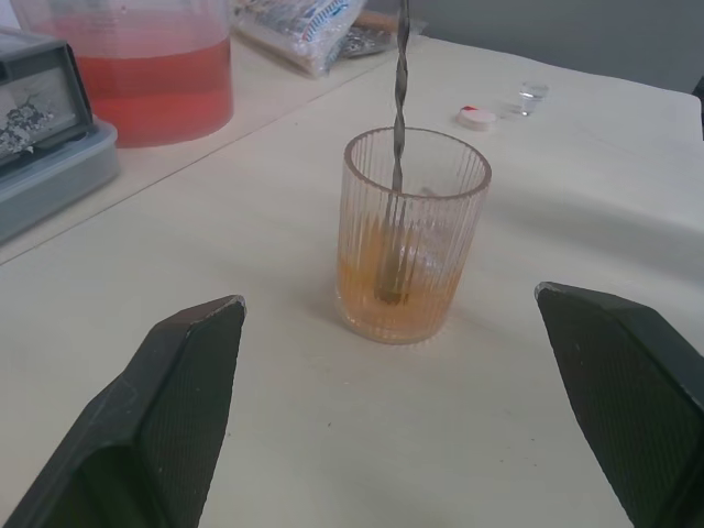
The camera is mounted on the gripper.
what depth is the spot at pixel (298, 120) at
Roughly is fine. Answer: ~43 centimetres
Determine whether the spot at pixel (444, 505) is located at a distance greater than 10 centimetres from the camera. Reply YES or NO. Answer: YES
Tell me which of the spot at pixel (57, 33) and the spot at pixel (224, 51) sits nearer to the lens. Answer: the spot at pixel (57, 33)
Let me know the depth of the spot at pixel (427, 389). Roughly is fine. Answer: ~21 centimetres
Can you estimate how far the spot at pixel (80, 209) is from the spot at pixel (427, 389)? Roughly is fine. Answer: ~26 centimetres
Please report the distance between the lens and the spot at pixel (80, 209). Roughly is fine. Answer: ~30 centimetres
Please tell me the depth of the spot at pixel (702, 289) as seen from the camera. Roughly is fine. Answer: ~27 centimetres
How far apart, point to point, are the spot at pixel (444, 505) and the spot at pixel (298, 120)? Roughly is fine. Answer: ~37 centimetres
